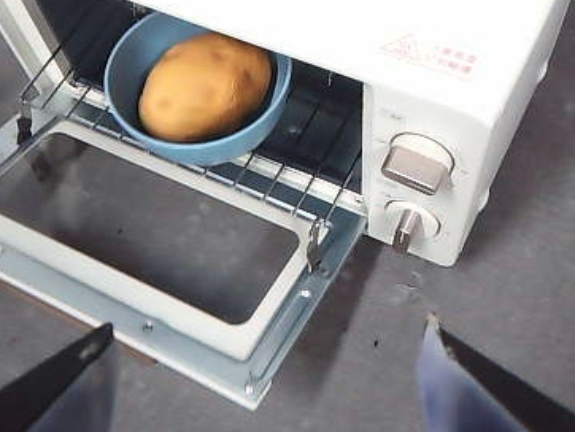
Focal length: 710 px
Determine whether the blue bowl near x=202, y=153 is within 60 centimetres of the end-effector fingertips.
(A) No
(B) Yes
B
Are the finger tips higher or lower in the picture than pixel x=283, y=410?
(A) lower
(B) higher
B
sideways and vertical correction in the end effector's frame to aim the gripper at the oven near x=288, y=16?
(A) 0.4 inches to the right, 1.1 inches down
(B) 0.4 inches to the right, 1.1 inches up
B
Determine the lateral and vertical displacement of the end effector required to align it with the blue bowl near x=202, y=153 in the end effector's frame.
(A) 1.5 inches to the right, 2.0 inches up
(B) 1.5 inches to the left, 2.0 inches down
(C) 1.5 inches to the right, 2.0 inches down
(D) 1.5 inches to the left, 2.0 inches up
B
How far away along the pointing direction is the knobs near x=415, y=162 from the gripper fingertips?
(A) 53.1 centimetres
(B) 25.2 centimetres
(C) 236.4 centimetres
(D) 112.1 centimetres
B
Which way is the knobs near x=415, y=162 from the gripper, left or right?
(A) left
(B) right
B
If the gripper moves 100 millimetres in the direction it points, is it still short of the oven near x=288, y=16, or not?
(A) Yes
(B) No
A
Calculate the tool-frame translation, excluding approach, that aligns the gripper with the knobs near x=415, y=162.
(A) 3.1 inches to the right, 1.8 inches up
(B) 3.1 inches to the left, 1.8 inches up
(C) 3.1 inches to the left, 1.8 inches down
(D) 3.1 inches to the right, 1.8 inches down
D
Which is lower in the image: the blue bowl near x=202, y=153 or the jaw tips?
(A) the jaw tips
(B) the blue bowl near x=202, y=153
A
